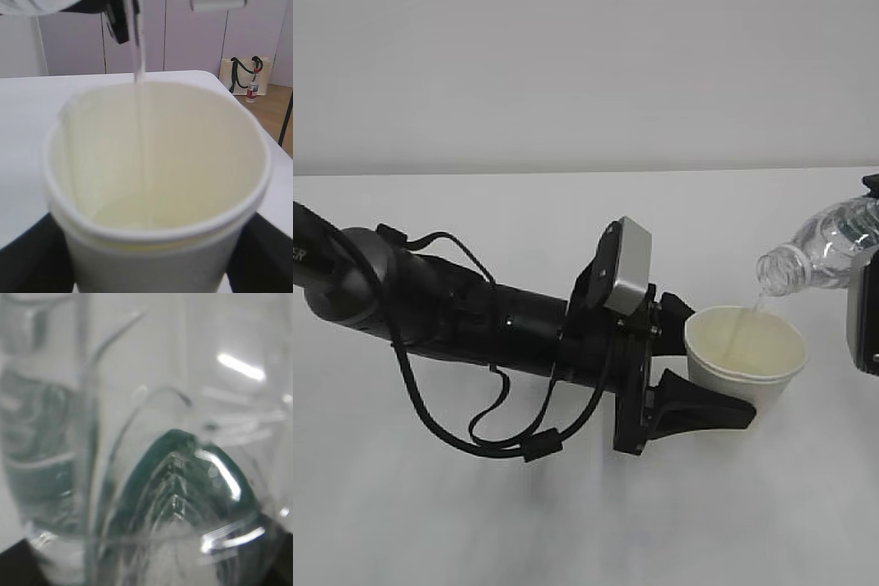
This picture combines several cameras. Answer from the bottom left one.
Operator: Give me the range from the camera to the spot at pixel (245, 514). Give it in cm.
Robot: 9.1 centimeters
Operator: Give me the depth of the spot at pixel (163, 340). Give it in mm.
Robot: 335 millimeters
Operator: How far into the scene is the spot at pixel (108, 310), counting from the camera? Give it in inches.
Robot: 13.2 inches
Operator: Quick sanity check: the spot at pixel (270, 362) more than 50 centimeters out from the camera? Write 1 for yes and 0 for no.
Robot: 0
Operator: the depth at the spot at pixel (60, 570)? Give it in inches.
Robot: 2.9 inches
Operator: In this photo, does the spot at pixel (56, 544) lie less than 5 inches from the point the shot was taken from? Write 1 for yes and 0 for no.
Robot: 1
